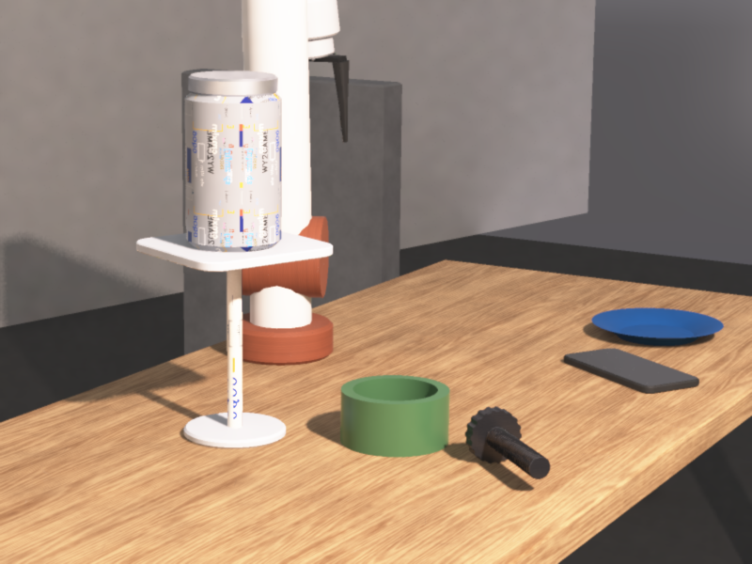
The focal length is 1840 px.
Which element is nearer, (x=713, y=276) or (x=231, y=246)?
(x=231, y=246)

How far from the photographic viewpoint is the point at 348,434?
5.327ft

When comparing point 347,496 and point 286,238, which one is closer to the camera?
point 347,496

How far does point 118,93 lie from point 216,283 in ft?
7.806

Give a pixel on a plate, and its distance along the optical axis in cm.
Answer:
(657, 325), 208.4 cm

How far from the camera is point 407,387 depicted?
1679 mm

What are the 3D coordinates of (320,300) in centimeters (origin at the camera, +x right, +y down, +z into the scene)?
(-9.9, 3.2, 326.3)

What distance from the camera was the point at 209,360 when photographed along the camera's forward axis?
6.311 ft

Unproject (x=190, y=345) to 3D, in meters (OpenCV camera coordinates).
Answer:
(-0.345, 0.118, 3.421)

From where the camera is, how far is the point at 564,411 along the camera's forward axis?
1.752 metres

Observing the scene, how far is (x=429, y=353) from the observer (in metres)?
1.962

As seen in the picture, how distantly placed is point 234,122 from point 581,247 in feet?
17.284

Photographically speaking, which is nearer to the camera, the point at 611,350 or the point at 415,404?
the point at 415,404

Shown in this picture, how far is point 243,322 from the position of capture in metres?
1.940

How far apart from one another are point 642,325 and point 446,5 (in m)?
4.694

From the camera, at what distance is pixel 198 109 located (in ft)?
5.133

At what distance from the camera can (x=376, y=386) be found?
1.676 metres

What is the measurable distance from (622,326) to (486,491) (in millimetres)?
599

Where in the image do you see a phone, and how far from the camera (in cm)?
[631,370], 187.1 cm
